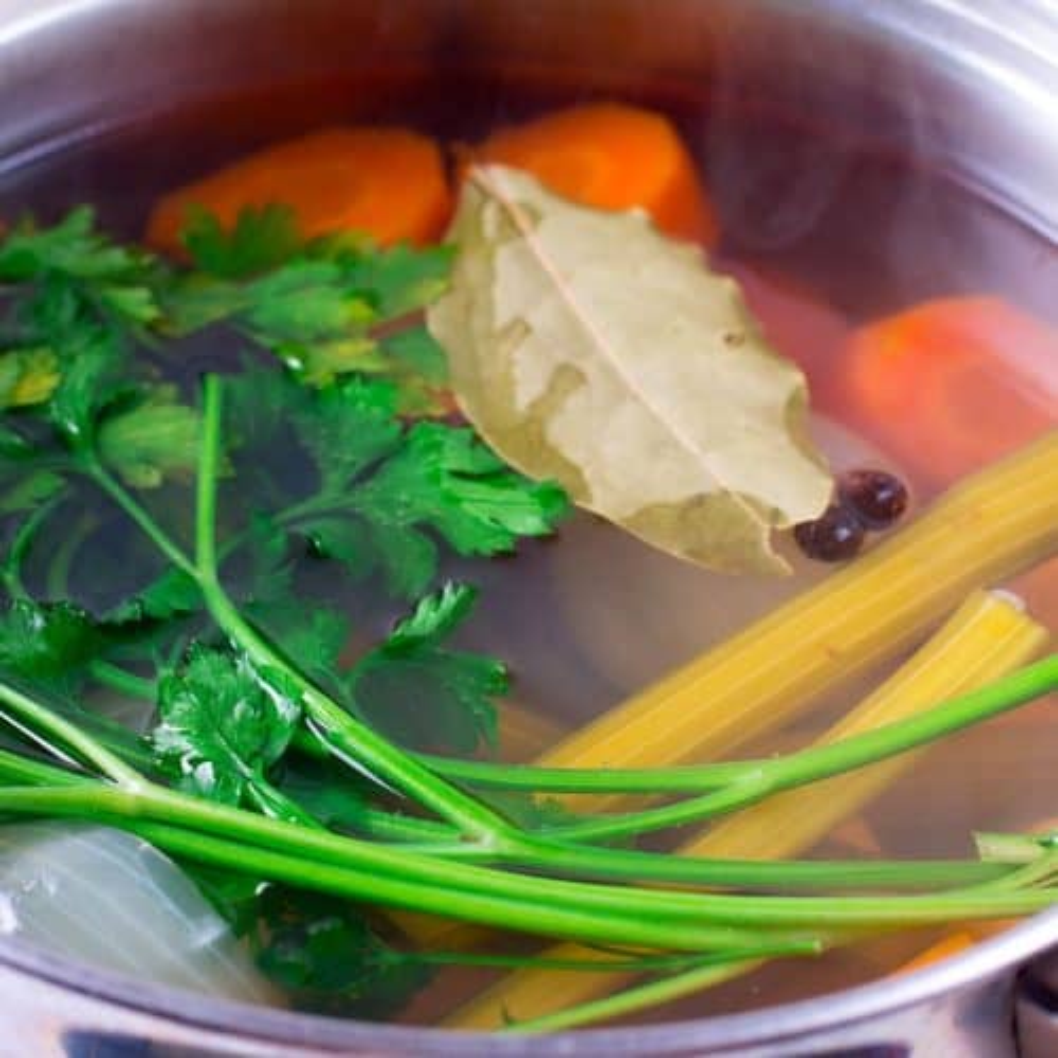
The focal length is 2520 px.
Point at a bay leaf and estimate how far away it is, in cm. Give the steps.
Location: (623, 373)
Edge pixels: (458, 216), (788, 525)
Span in pixels = √((788 - 458)² + (525 - 216)²) = 452 px
Real span ≈ 6.6 cm
Distance = focal length × real span / span in pixels = 2520 × 6.6 / 452 = 36.8 cm
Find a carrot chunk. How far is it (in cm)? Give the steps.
Location: (324, 187)
Edge pixels: (155, 206), (445, 178)
Span in pixels = √((445 - 155)² + (206 - 178)²) = 291 px
Real span ≈ 4.8 cm
Distance = focal length × real span / span in pixels = 2520 × 4.8 / 291 = 41.6 cm
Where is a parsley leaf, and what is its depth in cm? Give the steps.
Location: (316, 301)
Edge pixels: (185, 244), (443, 354)
Span in pixels = √((443 - 185)² + (354 - 244)²) = 280 px
Real span ≈ 4.2 cm
Distance = focal length × real span / span in pixels = 2520 × 4.2 / 280 = 37.8 cm
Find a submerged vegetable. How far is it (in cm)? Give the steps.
Location: (807, 809)
Edge pixels: (451, 1025), (1027, 614)
Span in pixels = √((1027 - 451)² + (1025 - 614)²) = 708 px
Real span ≈ 9.2 cm
Distance = focal length × real span / span in pixels = 2520 × 9.2 / 708 = 32.7 cm
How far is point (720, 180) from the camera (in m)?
0.421
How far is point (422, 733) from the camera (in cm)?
32.7
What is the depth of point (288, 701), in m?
0.312
